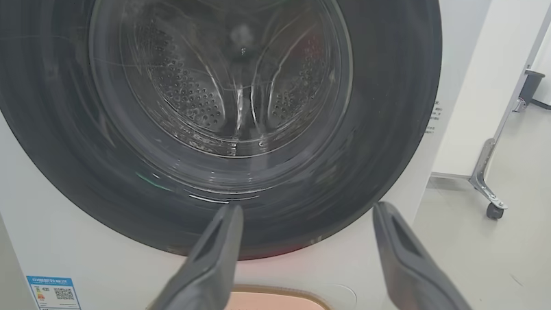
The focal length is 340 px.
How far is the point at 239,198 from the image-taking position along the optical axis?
0.459m

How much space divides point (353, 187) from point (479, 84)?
0.888m

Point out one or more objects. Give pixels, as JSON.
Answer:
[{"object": "door", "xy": [397, 86]}]

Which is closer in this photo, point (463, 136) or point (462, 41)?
point (462, 41)

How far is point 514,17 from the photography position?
96.6 centimetres

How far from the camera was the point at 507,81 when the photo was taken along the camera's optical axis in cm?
105.2

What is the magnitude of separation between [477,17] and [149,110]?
1.382 feet

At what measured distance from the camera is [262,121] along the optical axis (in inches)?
19.14

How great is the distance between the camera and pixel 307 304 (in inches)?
20.05

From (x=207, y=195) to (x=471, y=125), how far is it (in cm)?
103.7

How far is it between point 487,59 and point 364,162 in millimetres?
879

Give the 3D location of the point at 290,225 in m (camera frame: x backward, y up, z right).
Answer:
(-0.458, -0.099, 0.023)

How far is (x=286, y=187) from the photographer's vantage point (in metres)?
0.460

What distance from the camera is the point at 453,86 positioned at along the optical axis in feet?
1.385

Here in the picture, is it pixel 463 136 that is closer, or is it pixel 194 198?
pixel 194 198

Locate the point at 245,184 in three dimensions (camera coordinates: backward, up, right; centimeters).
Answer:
(-46.4, -4.1, -3.9)

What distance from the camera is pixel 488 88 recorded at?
1.064 meters
